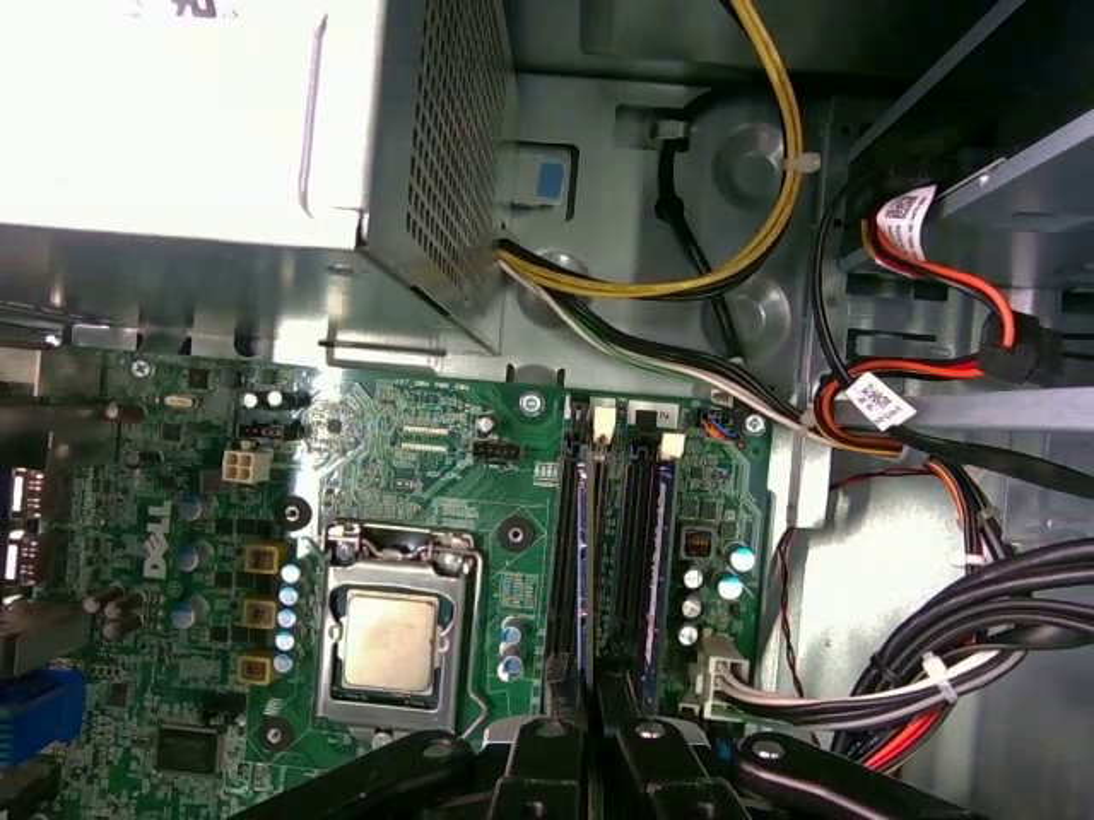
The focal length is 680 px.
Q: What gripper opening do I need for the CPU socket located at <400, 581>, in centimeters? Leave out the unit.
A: 4.5
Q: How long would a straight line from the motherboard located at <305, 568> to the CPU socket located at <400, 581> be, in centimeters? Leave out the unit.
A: 3.4
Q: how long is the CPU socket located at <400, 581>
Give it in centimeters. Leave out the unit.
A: 6.5
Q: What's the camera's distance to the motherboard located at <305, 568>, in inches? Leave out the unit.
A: 8.8
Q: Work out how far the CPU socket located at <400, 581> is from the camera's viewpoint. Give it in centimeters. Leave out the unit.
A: 21.9
